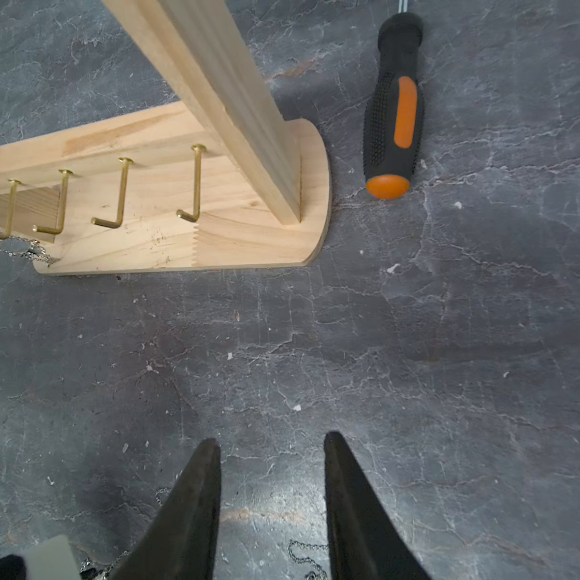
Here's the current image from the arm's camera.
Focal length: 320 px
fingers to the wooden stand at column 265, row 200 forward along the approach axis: 0.106 meters.
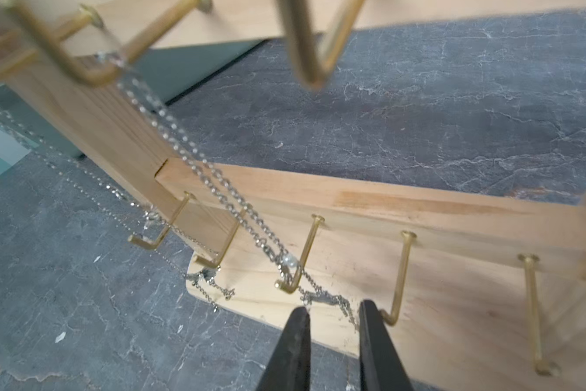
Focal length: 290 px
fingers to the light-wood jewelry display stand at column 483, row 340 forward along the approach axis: 0.034 meters.
